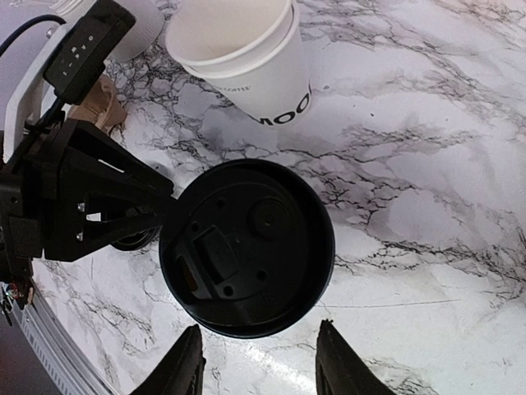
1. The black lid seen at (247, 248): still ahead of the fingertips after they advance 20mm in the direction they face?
yes
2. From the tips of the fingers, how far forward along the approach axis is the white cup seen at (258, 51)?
The white cup seen at (258, 51): 103mm.
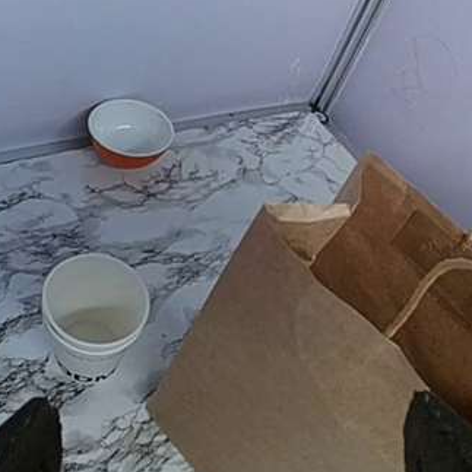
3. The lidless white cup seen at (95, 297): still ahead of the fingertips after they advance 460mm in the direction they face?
no
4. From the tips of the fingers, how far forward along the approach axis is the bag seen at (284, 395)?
The bag seen at (284, 395): 128mm.
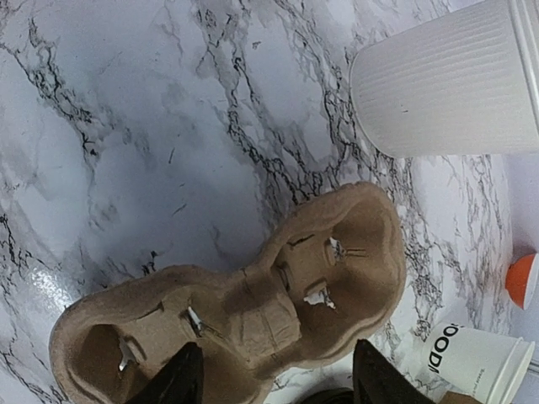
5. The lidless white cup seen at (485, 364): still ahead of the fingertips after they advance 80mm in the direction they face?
no
